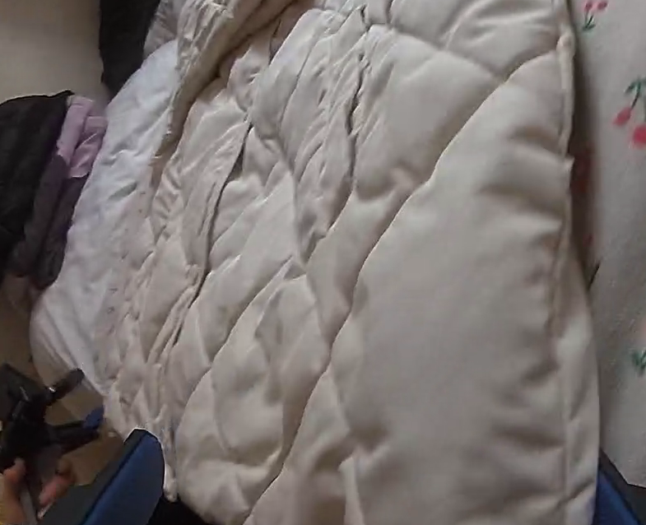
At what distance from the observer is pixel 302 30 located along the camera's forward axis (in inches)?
13.07

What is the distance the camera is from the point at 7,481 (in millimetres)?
497

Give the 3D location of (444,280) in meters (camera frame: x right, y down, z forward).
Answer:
(0.029, 0.004, 0.119)

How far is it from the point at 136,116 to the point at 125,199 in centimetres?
16.3

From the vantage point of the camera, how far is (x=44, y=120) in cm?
78.5

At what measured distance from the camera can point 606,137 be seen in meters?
0.12

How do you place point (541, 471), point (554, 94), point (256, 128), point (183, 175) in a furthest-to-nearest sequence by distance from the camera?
point (183, 175)
point (256, 128)
point (554, 94)
point (541, 471)

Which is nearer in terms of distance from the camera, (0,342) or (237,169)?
(237,169)

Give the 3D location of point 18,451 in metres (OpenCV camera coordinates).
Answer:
(-0.384, 0.226, 0.515)

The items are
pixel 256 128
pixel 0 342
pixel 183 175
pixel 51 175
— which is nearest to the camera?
pixel 256 128

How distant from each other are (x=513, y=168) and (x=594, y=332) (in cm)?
4.5

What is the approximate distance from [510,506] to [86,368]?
67.8 centimetres

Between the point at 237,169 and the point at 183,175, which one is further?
the point at 183,175

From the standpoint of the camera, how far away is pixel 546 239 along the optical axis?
10.7 cm

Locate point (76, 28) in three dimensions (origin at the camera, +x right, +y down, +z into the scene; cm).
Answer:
(-64.1, -61.1, 109.5)

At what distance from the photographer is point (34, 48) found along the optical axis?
1040 millimetres

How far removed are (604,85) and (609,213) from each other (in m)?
0.04

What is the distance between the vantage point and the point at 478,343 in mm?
107

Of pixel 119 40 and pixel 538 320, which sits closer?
pixel 538 320

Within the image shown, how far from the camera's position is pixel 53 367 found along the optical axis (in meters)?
0.73

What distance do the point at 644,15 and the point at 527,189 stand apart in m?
0.07

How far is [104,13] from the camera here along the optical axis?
101.2cm

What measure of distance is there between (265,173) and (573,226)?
9.05 inches
